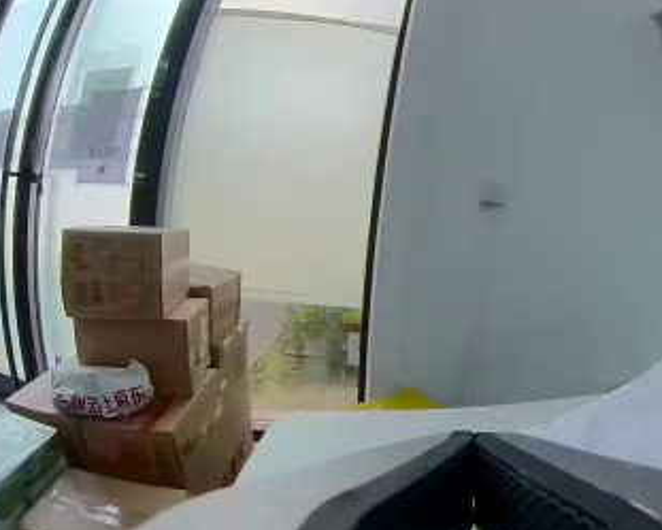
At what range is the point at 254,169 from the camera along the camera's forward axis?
1381 millimetres

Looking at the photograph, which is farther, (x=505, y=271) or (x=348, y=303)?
(x=348, y=303)

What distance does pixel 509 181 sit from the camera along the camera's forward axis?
3.197 feet

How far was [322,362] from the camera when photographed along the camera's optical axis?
1.428 meters

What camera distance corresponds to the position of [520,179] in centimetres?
96.9

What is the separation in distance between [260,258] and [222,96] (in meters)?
0.705

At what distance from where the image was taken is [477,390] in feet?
3.424

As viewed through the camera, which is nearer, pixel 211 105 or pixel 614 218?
pixel 614 218

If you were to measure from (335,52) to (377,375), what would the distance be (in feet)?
4.326

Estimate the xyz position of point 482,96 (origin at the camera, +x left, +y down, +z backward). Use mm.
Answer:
(-475, -600, -960)

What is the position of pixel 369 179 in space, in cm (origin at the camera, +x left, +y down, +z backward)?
(-14.4, -35.0, -132.3)

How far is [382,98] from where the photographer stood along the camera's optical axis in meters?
1.294

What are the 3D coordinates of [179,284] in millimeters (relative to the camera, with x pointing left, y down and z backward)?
(368, 43, -821)

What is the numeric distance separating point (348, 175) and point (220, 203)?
53.9 cm

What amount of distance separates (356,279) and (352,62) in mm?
927

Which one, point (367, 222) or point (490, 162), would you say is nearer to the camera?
point (490, 162)

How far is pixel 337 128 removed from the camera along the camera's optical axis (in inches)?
52.21

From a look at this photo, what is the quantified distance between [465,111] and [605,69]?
71.0 centimetres

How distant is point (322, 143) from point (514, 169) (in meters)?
0.770

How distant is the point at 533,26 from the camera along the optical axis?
0.910 metres

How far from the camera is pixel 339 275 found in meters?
1.370
